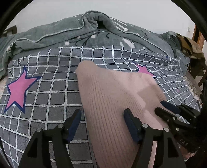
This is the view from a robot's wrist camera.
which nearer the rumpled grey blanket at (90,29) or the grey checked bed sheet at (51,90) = grey checked bed sheet
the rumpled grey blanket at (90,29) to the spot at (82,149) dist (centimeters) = 39.0
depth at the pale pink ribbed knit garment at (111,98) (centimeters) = 12.9
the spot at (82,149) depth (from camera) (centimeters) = 10.3
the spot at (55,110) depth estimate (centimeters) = 14.2
